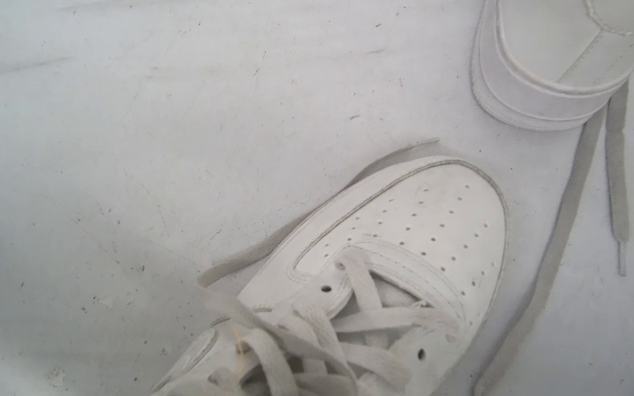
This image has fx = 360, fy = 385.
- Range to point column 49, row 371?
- 18.4 centimetres
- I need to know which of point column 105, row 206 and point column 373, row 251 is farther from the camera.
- point column 105, row 206
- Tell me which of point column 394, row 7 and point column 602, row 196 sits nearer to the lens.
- point column 602, row 196
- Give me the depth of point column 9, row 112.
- 25.4 centimetres
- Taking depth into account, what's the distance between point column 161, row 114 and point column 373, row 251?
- 18.1 centimetres
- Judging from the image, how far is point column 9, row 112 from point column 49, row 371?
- 18.0 centimetres
